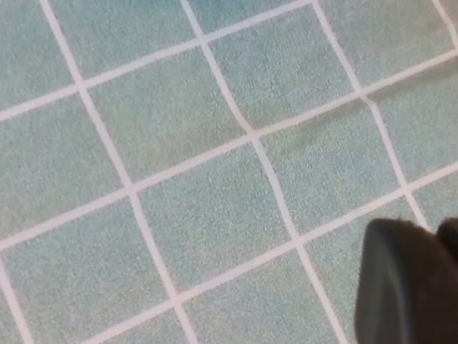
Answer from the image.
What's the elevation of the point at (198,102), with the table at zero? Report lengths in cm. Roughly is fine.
Approx. 0 centimeters.
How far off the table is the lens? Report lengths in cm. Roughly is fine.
Approx. 24 centimeters.
